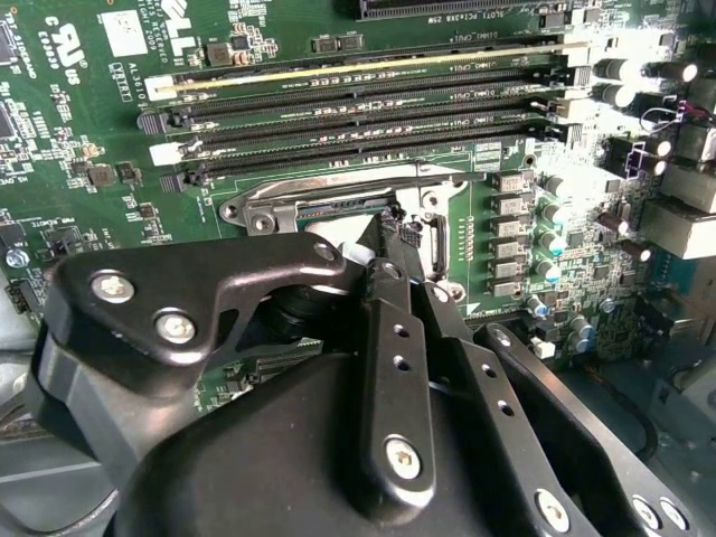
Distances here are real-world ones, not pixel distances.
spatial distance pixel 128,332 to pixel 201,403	17 cm
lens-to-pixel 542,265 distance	21 cm
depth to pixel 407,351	9 cm
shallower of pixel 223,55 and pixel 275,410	pixel 275,410
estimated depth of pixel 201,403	22 cm
